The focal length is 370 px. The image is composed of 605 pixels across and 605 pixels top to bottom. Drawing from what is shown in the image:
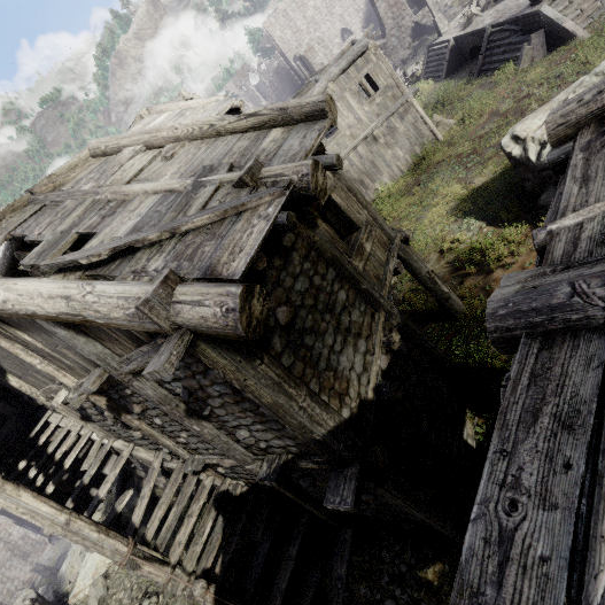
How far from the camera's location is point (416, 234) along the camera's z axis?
1358 cm

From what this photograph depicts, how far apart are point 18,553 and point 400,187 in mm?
38926

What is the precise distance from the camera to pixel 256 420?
17.8 ft

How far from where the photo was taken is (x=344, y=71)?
16.0m

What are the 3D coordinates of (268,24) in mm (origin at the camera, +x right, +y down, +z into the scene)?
(-4988, -39290, 51956)

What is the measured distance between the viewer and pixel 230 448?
252 inches

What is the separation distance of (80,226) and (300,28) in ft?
198

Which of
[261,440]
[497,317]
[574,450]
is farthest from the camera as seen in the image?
[261,440]

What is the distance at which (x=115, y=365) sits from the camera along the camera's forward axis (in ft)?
18.2

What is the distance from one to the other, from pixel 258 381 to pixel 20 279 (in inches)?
154

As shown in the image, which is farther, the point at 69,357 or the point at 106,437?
the point at 106,437

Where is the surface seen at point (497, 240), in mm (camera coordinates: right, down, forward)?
(5114, -1625, 9844)

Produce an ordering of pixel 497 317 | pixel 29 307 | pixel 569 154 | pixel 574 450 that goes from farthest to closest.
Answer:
1. pixel 29 307
2. pixel 569 154
3. pixel 497 317
4. pixel 574 450

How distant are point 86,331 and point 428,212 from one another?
12.5 m

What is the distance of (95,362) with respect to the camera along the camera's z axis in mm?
5578

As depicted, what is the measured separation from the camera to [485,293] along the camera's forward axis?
9600mm

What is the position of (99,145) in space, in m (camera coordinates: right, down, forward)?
(-4.80, -3.70, 8.51)

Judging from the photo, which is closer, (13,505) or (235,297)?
(235,297)

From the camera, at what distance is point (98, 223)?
612cm

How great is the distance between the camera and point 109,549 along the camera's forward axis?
22.5 feet

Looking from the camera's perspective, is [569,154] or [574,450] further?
[569,154]

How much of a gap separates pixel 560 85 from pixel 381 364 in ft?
47.0

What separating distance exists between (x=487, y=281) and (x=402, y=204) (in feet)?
22.1
